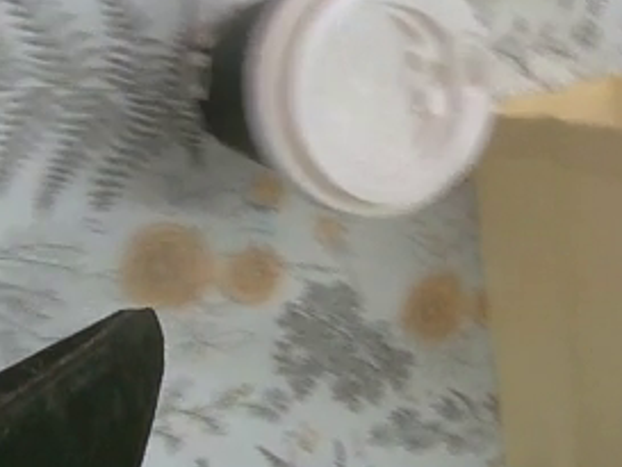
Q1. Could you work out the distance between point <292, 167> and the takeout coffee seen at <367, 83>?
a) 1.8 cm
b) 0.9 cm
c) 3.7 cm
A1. c

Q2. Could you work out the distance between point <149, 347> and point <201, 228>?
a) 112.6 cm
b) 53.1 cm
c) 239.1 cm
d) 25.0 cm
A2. d

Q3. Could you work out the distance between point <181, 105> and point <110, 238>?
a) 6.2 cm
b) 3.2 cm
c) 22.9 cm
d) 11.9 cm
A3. a

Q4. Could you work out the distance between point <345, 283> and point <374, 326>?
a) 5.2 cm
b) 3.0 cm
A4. b

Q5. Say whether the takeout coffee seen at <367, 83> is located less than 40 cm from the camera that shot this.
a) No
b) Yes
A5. b

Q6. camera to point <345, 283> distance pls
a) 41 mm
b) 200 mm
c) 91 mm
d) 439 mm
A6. d

